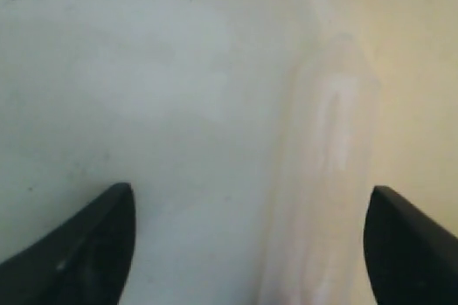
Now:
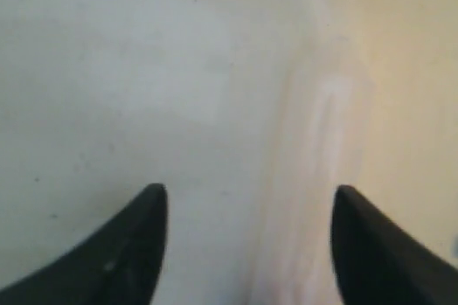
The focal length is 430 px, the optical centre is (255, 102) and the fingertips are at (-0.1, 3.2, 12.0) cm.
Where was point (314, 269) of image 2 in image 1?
[326, 276]
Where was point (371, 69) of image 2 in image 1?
[379, 68]
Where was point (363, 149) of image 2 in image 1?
[371, 150]
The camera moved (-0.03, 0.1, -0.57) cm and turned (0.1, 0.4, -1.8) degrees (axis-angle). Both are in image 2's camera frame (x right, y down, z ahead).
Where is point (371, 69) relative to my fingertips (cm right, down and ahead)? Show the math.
Match in image 1: (379, 68)
Lens distortion: small
Without the rotation = (379, 68) rotated by (-0.1, -0.4, 1.8) degrees = (377, 73)
Disparity in x = 377 - 371 = 6 px, too small to triangulate
Depth by eye: about 15.5 cm
Right of the camera = (x - centre x) * depth / focal length = (371 - 255) * 15.5 / 430 = 4.2 cm
Down from the camera = (y - centre y) * depth / focal length = (69 - 102) * 15.5 / 430 = -1.2 cm
Offset = (right, down, depth) - fingertips = (4.2, -1.2, 15.5) - (-0.1, 3.2, 12.0) = (4.3, -4.4, 3.5) cm
Between the fingers? no
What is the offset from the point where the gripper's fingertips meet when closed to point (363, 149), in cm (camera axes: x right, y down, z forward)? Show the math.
Match in image 1: (371, 150)
Lens distortion: small
Without the rotation = (371, 150) rotated by (-0.1, -0.4, 1.8) degrees = (366, 154)
Disparity in y = 154 - 149 = 5 px, too small to triangulate
Depth by eye: about 15.4 cm
Right of the camera = (x - centre x) * depth / focal length = (363 - 255) * 15.4 / 430 = 3.9 cm
Down from the camera = (y - centre y) * depth / focal length = (149 - 102) * 15.4 / 430 = 1.7 cm
Offset = (right, down, depth) - fingertips = (3.9, 1.7, 15.4) - (-0.1, 3.2, 12.0) = (4.0, -1.5, 3.4) cm
Between the fingers? no
